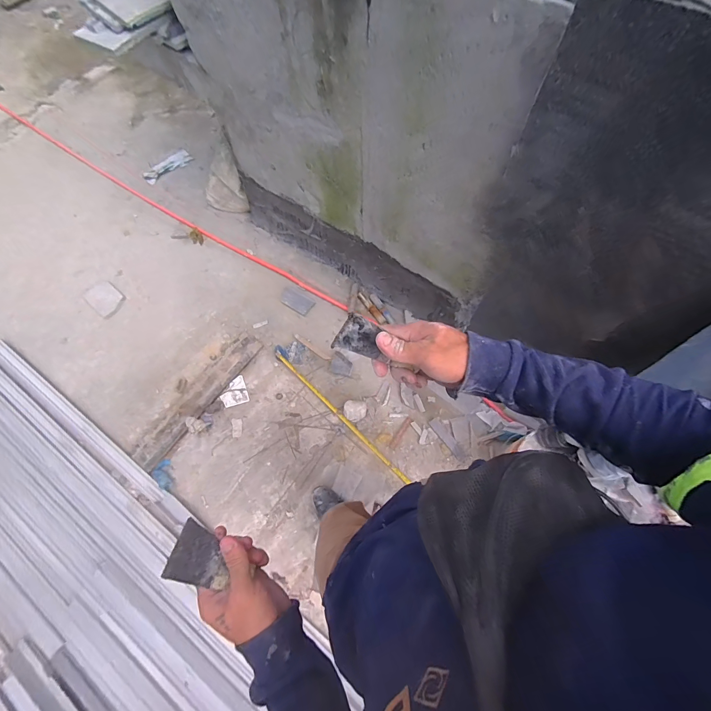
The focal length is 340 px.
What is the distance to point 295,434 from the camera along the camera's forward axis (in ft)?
4.658

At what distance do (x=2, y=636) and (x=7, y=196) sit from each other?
6.463 ft

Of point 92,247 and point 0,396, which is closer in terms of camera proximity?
point 0,396

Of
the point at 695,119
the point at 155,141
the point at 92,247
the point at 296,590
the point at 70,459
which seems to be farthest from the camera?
the point at 155,141

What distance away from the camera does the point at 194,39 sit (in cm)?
102.7

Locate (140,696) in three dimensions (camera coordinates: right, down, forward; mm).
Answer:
(-683, 1082, 1085)

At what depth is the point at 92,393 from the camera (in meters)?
1.470

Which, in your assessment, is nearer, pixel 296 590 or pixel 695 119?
pixel 695 119

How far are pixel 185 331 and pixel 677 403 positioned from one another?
1.678 m

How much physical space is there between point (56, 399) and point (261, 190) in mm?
1243

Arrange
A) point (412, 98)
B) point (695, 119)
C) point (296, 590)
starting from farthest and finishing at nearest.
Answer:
1. point (296, 590)
2. point (412, 98)
3. point (695, 119)

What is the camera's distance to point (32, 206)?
175.9 centimetres

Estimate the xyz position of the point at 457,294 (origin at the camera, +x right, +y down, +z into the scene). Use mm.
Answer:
(375, -224, 1256)

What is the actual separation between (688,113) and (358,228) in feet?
3.094

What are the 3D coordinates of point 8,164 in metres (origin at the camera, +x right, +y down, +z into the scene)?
(-1.870, -1.031, 1.844)

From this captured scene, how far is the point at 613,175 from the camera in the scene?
62.5cm

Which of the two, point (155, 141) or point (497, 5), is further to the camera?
point (155, 141)

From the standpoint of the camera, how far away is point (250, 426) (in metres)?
1.436

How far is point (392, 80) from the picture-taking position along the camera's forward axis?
30.92 inches

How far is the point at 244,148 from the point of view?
131.8 cm

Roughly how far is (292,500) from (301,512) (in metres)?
0.057

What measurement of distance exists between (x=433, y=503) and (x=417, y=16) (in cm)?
85.8

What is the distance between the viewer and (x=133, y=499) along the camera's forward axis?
1306 millimetres
